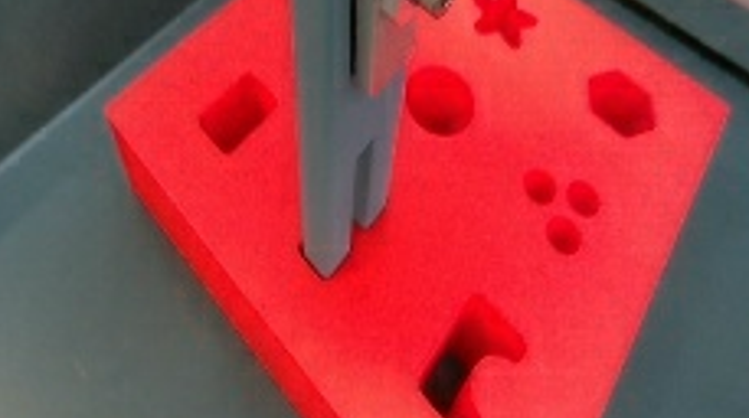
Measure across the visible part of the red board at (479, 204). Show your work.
Real size ≈ 24.4 cm
Endpoints: (265, 365), (668, 64)
Size in the image = √((668 - 265)² + (365 - 64)²) = 503 px
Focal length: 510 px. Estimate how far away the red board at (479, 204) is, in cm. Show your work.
Distance from the camera = focal length · real size / size in the image = 510 · 24.4 / 503 = 24.7 cm
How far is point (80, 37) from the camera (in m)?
0.305
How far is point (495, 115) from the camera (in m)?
0.255
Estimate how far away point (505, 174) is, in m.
0.239
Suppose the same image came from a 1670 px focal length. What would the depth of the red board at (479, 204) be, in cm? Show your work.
Distance from the camera = focal length · real size / size in the image = 1670 · 24.4 / 503 = 81.0 cm
